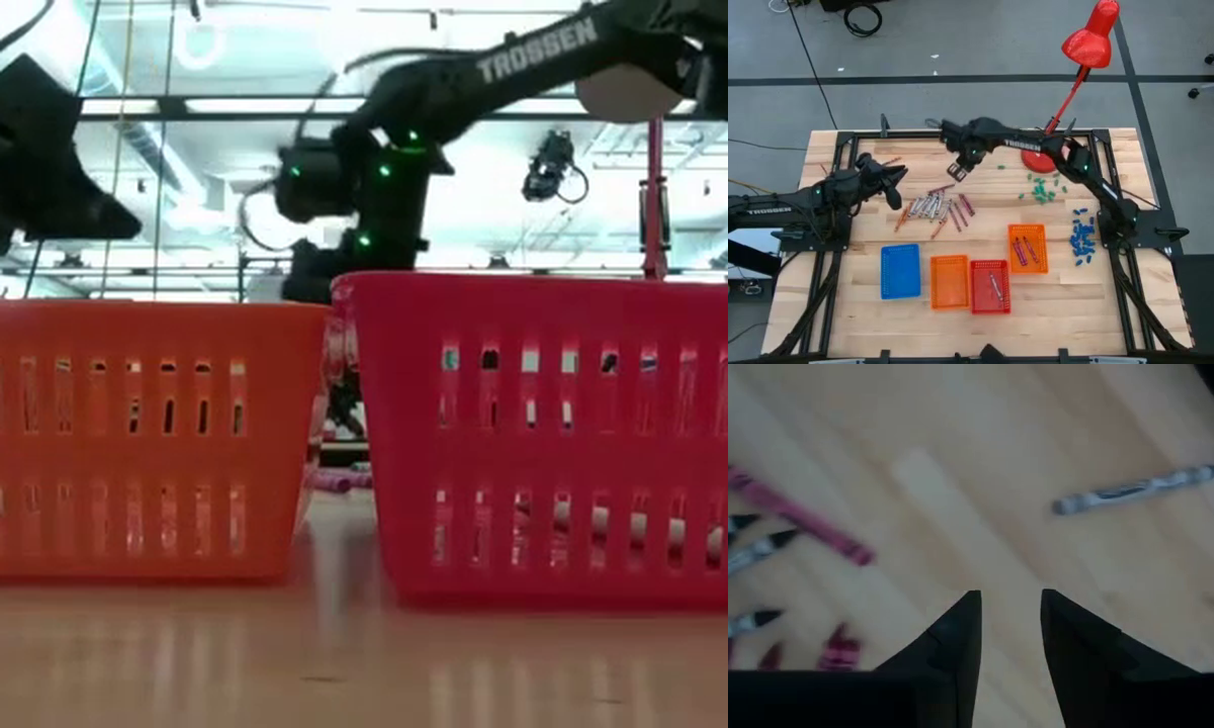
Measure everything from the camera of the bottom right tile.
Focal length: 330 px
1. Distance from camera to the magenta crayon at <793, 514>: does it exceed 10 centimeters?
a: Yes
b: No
a
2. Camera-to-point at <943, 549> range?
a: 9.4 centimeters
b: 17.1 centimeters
b
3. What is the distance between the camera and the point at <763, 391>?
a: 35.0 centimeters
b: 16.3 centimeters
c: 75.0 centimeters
b
